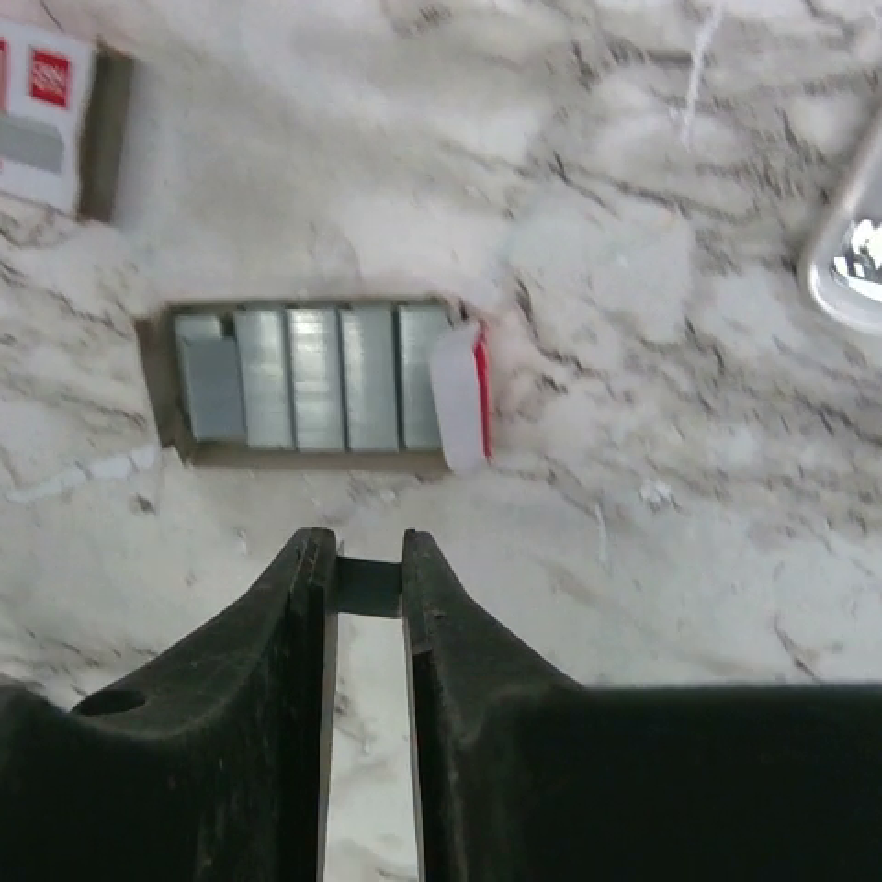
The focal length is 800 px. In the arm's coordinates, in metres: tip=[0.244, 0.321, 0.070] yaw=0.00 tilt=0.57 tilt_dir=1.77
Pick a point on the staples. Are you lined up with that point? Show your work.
Staples: at (315, 379)
Where the gripper would land: (405, 457)
Error right in the image: about -0.021 m
Error up in the image: about 0.020 m
Image right, in the arm's axes = (cos(yaw), sin(yaw)) = (cos(0.00), sin(0.00)) = (1.000, 0.000)
Image up, in the arm's axes = (-sin(yaw), cos(yaw)) = (0.000, 1.000)
Move = error right * image right + error up * image up = -0.021 * (1.000, 0.000) + 0.020 * (0.000, 1.000) = (-0.021, 0.020) m
Goal = tip + move = (0.244, 0.321) + (-0.021, 0.020) = (0.223, 0.341) m
Distance to move = sqrt((-0.021)^2 + 0.020^2) = 0.029 m
Lined up (within 0.02 m)? 0.029 >= 0.02, so no
